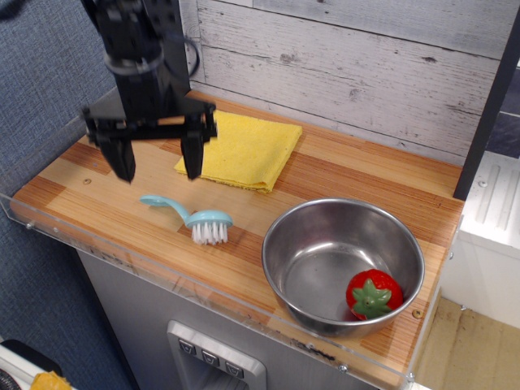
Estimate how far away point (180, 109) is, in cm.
36.7
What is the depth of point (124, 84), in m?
0.34
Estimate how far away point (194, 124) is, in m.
0.38
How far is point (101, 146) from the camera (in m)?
0.38
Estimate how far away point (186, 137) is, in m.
0.37
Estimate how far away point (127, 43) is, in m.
0.31
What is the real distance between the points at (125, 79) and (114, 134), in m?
0.06
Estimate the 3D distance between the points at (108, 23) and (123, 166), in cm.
12.3
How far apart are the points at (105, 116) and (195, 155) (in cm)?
7.3
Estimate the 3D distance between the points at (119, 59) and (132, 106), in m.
0.04
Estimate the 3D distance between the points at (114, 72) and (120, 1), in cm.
4.5
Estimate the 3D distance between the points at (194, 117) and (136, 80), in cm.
5.7
